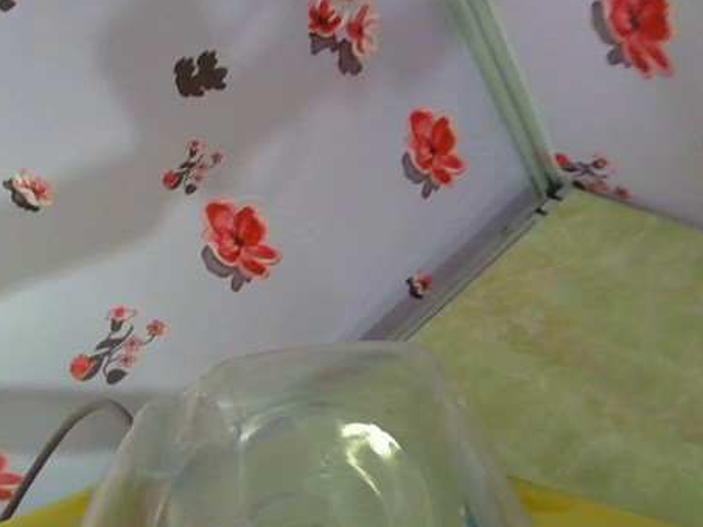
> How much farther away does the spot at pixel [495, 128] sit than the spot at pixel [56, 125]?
23.7 cm
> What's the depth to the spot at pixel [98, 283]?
65.1 cm
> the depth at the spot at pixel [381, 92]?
72.4 cm
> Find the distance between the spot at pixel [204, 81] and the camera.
62.9 cm
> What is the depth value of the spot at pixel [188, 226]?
67.6 cm
